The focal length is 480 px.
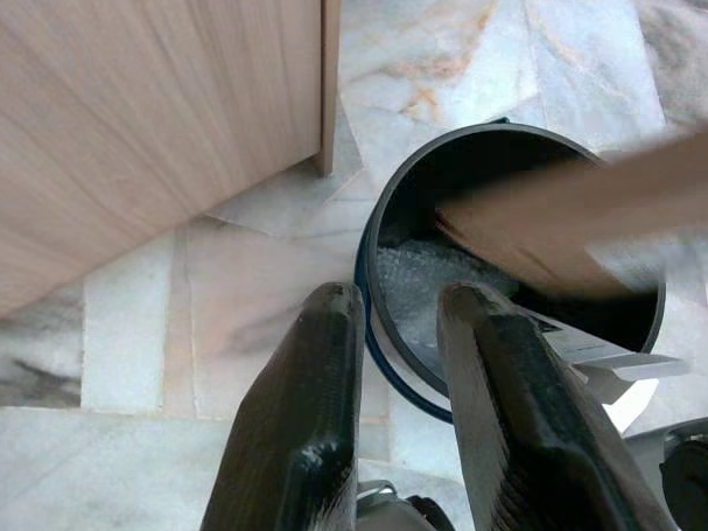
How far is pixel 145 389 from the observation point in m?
0.675

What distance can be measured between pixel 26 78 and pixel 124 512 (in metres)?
0.562

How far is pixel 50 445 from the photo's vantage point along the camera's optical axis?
0.653 meters

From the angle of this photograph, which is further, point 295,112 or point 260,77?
point 295,112

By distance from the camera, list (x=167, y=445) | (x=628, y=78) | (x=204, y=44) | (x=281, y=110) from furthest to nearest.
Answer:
(x=628, y=78), (x=167, y=445), (x=281, y=110), (x=204, y=44)

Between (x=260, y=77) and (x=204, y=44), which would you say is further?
(x=260, y=77)

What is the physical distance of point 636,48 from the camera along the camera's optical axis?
0.882 metres

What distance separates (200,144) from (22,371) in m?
0.442

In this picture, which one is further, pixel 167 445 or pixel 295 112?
pixel 167 445

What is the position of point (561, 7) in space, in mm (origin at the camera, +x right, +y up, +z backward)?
(391, 486, -890)

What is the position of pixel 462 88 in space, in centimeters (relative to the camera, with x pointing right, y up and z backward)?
(18.9, 30.9, -83.0)

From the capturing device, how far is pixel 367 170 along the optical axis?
0.776 metres

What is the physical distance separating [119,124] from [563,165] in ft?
1.410

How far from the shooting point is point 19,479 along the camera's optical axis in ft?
2.107

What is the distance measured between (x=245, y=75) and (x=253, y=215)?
0.331 metres

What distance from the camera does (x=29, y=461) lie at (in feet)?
2.124

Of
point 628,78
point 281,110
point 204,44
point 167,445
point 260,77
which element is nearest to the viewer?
point 204,44

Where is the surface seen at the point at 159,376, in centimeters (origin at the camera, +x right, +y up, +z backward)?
(-27.3, -15.6, -68.0)

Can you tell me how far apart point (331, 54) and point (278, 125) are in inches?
4.32

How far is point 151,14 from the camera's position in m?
0.317

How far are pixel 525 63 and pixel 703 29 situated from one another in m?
0.380

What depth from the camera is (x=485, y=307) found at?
79 mm

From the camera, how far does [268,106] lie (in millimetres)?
501
